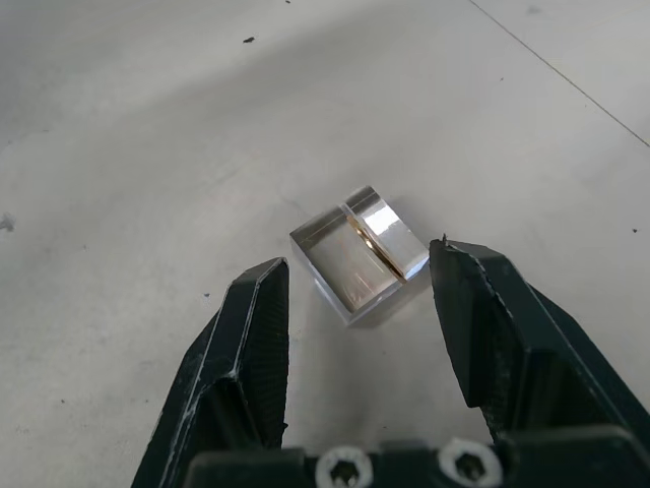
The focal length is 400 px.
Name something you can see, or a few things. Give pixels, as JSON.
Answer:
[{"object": "small clear plastic block", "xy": [359, 258]}]

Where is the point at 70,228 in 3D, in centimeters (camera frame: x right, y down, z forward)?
(-8.1, -0.5, 12.9)

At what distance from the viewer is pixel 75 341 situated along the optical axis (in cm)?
11.2

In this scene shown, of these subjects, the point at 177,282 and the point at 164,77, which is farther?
the point at 164,77

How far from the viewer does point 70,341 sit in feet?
0.369

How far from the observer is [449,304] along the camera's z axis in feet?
0.294

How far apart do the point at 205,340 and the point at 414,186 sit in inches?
3.67

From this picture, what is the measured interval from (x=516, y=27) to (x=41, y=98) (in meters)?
0.204

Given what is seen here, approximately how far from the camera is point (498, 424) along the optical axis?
70 millimetres

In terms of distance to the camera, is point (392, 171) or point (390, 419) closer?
point (390, 419)

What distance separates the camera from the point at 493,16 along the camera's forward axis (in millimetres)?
183

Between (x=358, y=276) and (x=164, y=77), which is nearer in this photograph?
(x=358, y=276)

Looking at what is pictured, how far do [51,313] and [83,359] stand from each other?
18 millimetres

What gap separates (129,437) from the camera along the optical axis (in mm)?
101

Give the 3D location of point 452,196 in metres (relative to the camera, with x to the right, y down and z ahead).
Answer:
(0.044, -0.016, 0.136)

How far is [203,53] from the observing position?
0.165 meters

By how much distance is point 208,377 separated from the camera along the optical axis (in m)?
0.062

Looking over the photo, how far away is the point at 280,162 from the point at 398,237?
0.051 m
